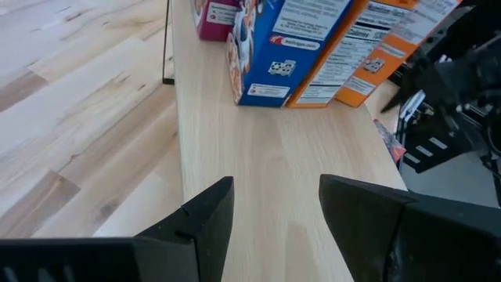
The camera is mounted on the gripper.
(1) Need to know: does aligning with the orange box at (409, 34) require a leftward move of the jaws?
Solution: No.
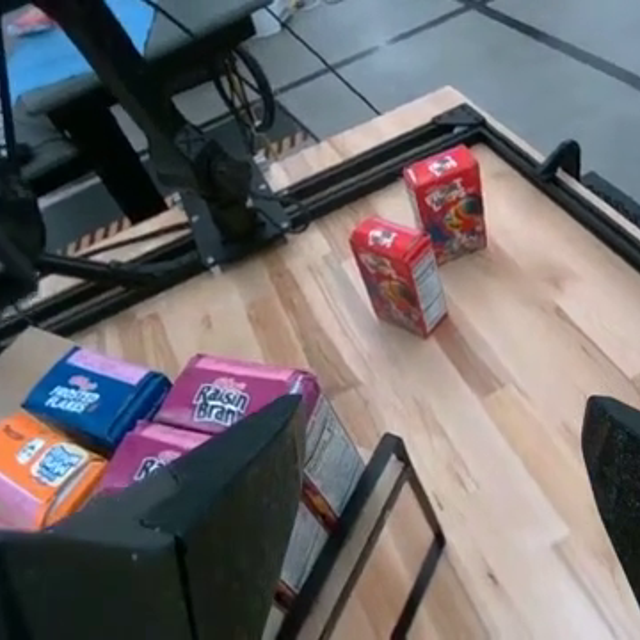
(2) Need to know: does aligning with the orange box at (34, 472) require a leftward move of the jaws?
Solution: Yes.
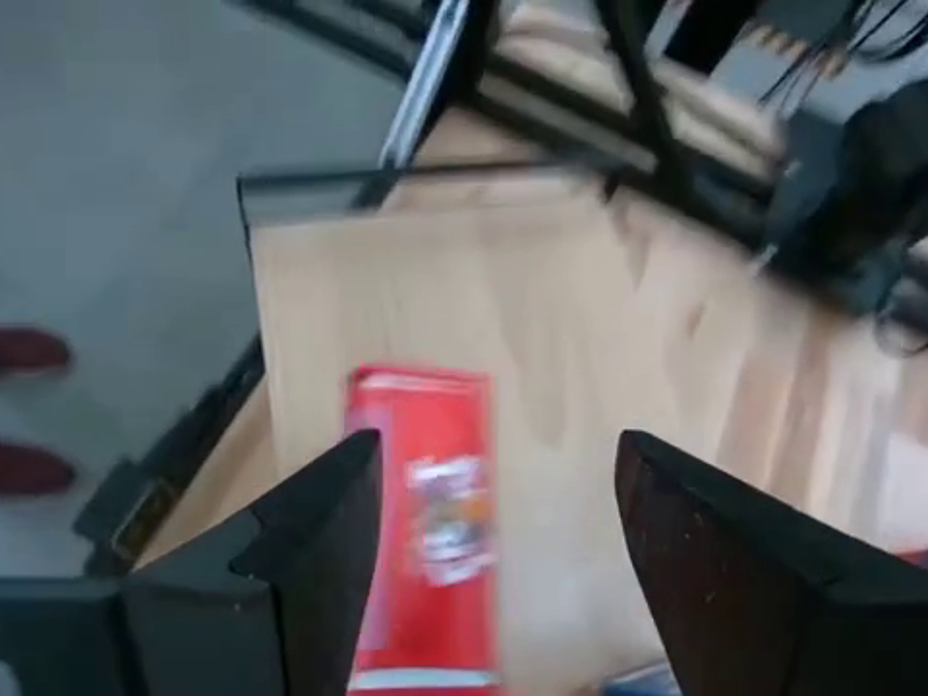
(3) Need to know: does aligning with the red cereal box at (426, 648) require a leftward move of the jaws?
Solution: Yes.
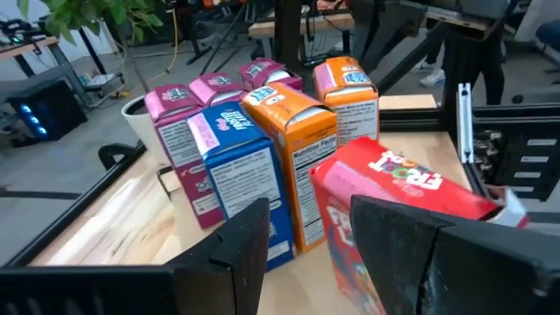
(4) Need to know: does aligning with the orange box at (345, 88) require a leftward move of the jaws?
Solution: No.
